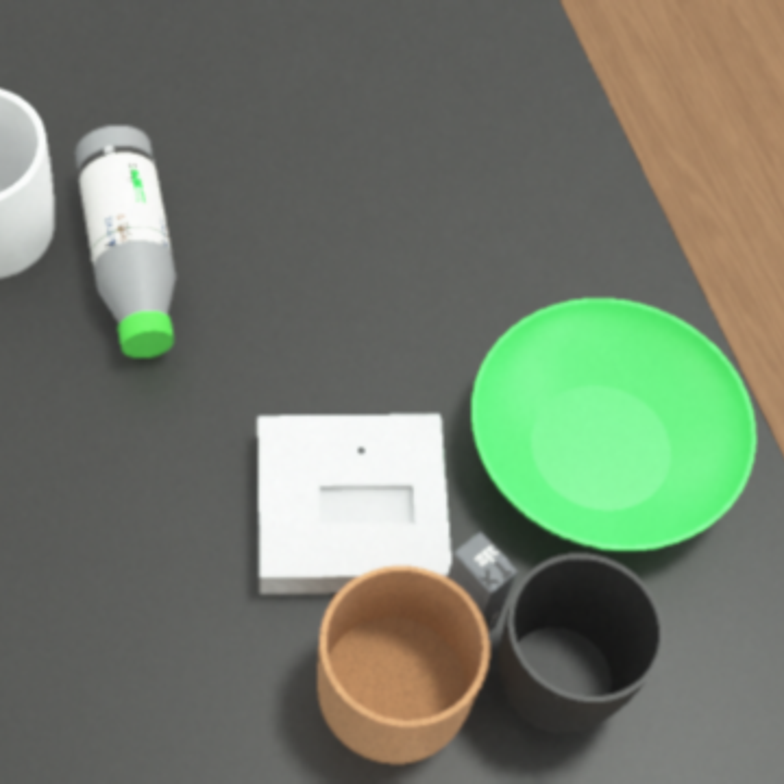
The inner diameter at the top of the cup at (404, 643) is 8 cm.
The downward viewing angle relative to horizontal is 61°.
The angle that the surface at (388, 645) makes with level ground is 0°.
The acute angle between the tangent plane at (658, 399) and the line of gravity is 60°.
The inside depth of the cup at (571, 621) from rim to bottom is 8 cm.
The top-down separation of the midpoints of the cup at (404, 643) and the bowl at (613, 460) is 19 cm.
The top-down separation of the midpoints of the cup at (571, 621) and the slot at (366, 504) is 13 cm.
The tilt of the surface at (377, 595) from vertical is 1°.
